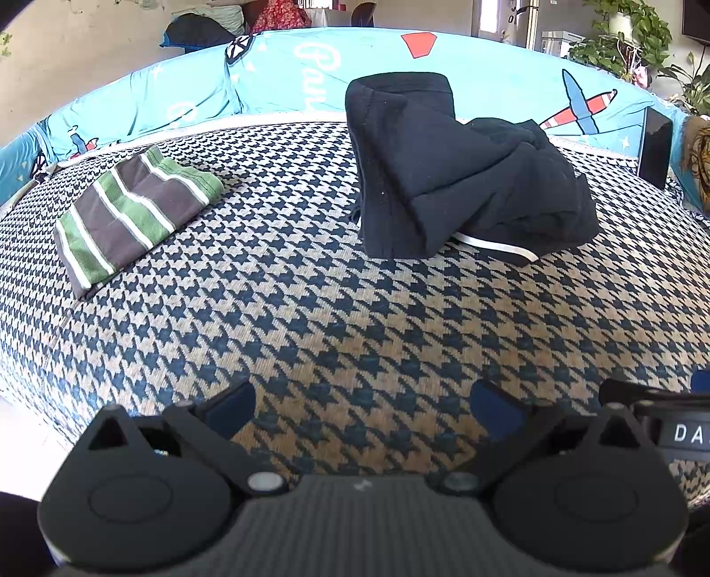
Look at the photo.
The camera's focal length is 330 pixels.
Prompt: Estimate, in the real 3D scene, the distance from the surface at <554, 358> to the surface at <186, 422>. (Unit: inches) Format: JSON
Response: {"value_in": 8.2}

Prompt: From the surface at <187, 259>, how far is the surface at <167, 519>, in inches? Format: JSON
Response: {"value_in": 10.9}

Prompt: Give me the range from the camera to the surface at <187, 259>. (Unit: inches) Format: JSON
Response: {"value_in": 10.8}

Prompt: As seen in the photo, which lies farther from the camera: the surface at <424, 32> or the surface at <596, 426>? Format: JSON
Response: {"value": "surface at <424, 32>"}

